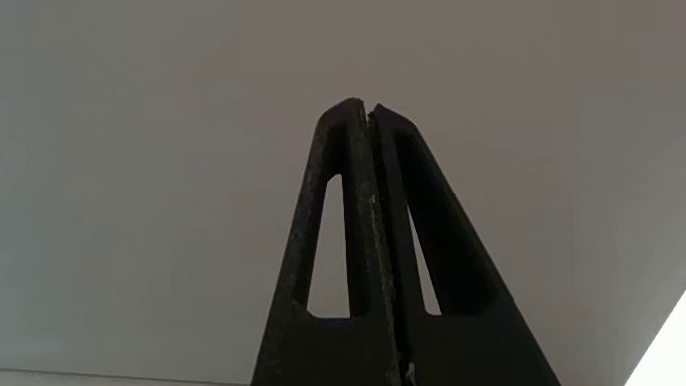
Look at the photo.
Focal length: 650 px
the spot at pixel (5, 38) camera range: 507 millimeters
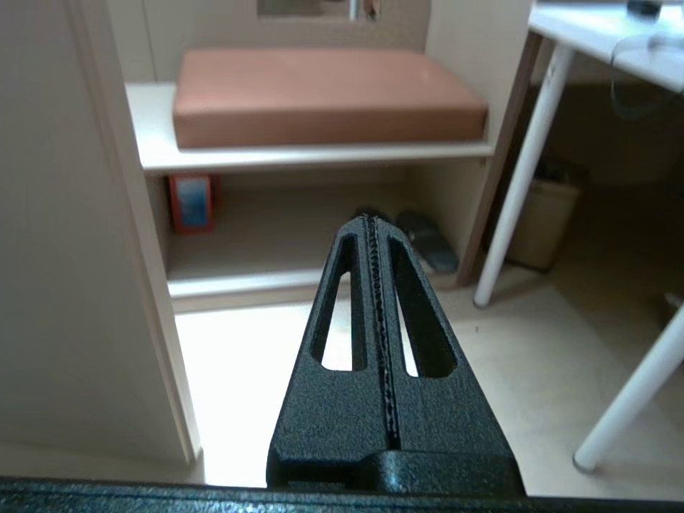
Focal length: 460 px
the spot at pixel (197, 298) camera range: 1157 millimeters
